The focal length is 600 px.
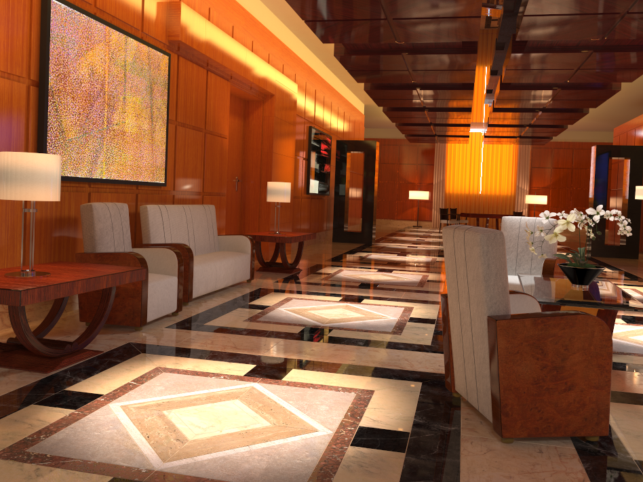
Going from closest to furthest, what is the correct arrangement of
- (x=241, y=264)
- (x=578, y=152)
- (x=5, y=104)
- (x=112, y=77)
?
(x=5, y=104)
(x=112, y=77)
(x=241, y=264)
(x=578, y=152)

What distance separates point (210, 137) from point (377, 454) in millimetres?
5924

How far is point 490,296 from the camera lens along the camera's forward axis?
108 inches

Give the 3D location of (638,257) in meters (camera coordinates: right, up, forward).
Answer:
(6.97, -0.36, 13.15)

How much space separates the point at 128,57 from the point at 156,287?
93.6 inches

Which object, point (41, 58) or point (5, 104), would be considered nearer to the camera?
point (5, 104)

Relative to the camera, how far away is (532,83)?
36.3 feet

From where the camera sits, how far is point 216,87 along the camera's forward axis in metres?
7.89

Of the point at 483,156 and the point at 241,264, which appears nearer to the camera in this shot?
the point at 241,264

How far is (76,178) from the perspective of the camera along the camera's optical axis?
508cm

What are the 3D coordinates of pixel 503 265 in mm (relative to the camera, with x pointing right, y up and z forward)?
(831, -111, 2740)

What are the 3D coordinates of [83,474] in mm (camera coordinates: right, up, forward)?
(-895, -877, 2313)

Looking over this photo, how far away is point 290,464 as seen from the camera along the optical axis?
96.8 inches

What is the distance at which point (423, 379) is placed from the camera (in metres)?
3.68

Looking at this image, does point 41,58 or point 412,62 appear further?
point 412,62

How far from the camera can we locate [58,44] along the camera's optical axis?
4.75m

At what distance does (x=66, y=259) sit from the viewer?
512 centimetres

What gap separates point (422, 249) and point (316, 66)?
186 inches

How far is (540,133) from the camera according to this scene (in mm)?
18049

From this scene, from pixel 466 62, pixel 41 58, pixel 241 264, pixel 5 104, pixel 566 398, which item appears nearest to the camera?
pixel 566 398

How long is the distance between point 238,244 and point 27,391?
13.8 feet

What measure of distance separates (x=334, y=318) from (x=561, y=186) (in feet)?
70.0

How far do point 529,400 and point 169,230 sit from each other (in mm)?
4322
